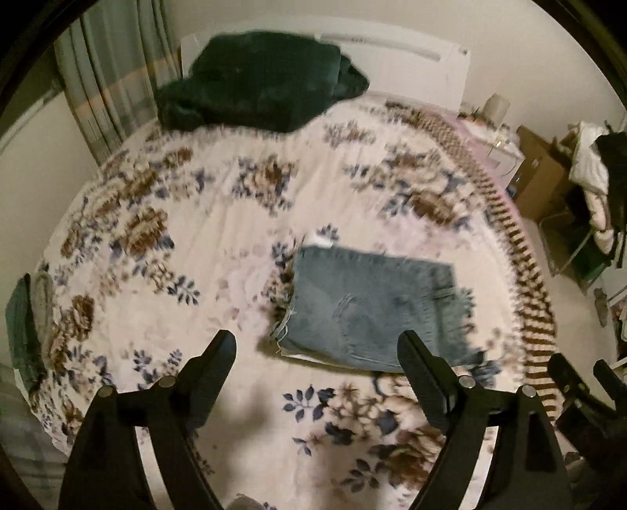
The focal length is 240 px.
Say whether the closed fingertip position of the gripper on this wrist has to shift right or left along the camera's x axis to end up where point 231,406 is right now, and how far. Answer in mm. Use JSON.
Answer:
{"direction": "left", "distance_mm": 147}

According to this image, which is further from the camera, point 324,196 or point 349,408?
point 324,196

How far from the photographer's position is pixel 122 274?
512mm

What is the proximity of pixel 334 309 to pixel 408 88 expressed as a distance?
151.4 centimetres

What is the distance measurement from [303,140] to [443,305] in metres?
0.739

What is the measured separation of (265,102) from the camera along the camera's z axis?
786mm

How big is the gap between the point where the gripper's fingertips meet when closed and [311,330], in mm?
251

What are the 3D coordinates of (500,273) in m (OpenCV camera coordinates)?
(0.527, 0.022, 0.529)

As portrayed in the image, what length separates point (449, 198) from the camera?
2.231 ft

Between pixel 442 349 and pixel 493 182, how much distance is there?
0.803 metres

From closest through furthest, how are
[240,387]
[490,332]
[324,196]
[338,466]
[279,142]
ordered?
[338,466] < [240,387] < [490,332] < [324,196] < [279,142]

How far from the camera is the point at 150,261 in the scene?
535 millimetres

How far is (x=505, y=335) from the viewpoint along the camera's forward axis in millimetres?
441

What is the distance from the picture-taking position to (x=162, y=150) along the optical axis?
30.93 inches

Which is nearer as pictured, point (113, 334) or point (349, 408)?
point (349, 408)

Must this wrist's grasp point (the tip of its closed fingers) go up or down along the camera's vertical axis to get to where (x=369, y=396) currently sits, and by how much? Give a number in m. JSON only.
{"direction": "down", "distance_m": 0.195}

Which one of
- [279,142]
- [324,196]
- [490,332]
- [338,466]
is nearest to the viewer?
[338,466]

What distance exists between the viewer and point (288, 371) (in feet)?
1.295

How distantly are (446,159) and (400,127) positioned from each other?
0.908 ft

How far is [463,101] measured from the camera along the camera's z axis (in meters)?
1.167

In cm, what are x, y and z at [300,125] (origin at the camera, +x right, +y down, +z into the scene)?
(-5.6, -57.3, 86.3)

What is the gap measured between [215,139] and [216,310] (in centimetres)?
70.8

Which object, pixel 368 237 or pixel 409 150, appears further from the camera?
pixel 409 150

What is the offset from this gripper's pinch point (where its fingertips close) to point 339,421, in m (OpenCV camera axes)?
(0.044, 0.230, 0.215)

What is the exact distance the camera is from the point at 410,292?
0.444 metres

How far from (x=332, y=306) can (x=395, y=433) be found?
0.871ft

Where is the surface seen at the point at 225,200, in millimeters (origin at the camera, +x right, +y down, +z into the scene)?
(-257, -188, 644)
